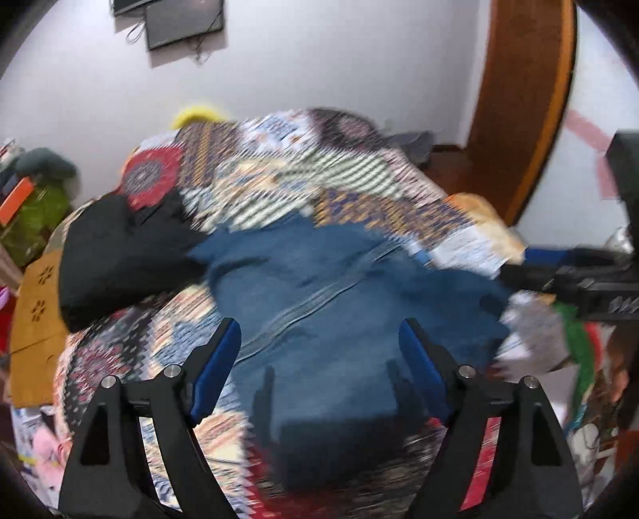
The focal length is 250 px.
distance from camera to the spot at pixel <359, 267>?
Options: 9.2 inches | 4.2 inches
9.2 inches
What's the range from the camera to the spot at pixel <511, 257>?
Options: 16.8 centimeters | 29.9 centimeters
29.9 centimeters
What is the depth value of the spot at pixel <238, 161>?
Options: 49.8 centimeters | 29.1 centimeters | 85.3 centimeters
49.8 centimeters
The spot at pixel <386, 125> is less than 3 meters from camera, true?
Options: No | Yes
Yes
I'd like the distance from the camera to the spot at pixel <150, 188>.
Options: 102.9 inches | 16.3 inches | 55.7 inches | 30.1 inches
16.3 inches
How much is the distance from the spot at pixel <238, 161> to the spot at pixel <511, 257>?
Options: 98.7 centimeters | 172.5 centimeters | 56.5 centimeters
56.5 centimeters
